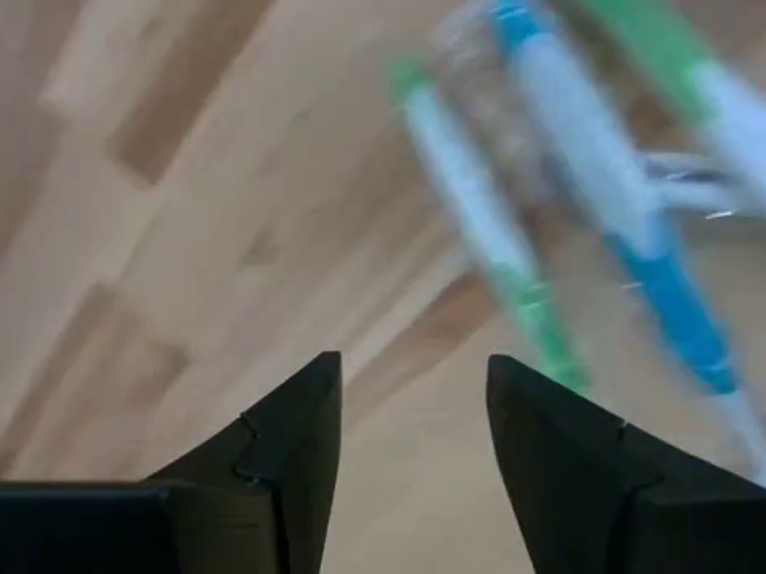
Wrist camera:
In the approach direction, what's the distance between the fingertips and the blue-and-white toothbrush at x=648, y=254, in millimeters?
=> 42
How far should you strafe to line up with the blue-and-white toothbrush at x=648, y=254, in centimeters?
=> 6.9 to the right
